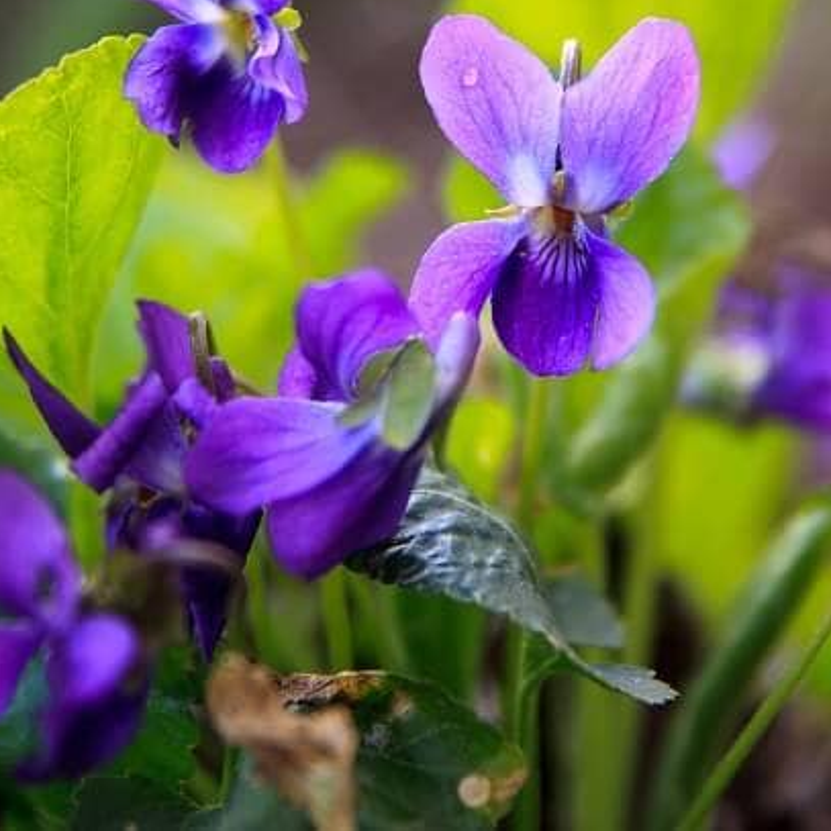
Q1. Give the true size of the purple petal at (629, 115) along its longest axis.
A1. 1.1 centimetres.

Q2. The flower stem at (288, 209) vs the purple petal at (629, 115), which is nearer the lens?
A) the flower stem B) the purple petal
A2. B

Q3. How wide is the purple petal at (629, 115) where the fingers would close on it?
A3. 0.7 centimetres.

